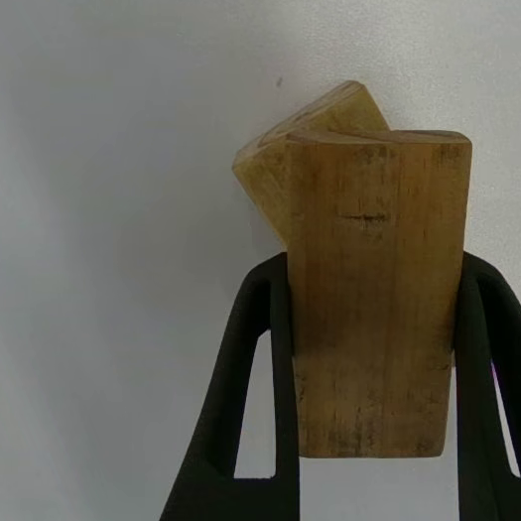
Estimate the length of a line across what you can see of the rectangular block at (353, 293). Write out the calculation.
Real size ≈ 3.1 cm
Opposite edges: (291, 293), (455, 294)
Size in pixels = √((455 - 291)² + (294 - 293)²) = 164 px
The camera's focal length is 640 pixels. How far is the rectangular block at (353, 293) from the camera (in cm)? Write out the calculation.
Depth = focal length · real size / size in pixels = 640 · 3.1 / 164 = 12.1 cm
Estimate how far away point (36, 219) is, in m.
0.168
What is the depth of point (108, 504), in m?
0.197
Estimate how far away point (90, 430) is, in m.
0.188
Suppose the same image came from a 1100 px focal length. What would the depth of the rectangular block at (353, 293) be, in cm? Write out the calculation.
Depth = focal length · real size / size in pixels = 1100 · 3.1 / 164 = 20.8 cm
